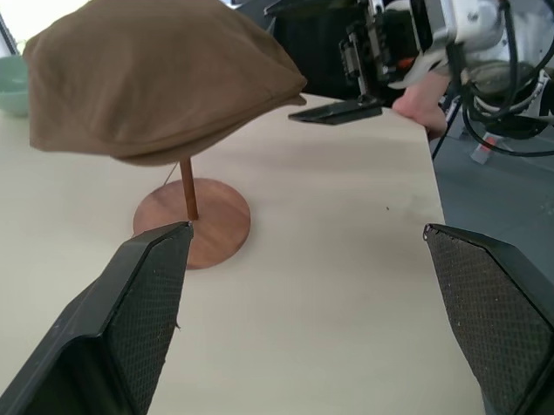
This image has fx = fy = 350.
[request] camera to the cap near (165,76) distance pls
[reply] Approx. 237 mm.
[request] camera to the spot at pixel (447,289) distance pls
[reply] Approx. 92 mm.
[request] camera to the spot at pixel (180,225) distance pls
[reply] Approx. 97 mm.
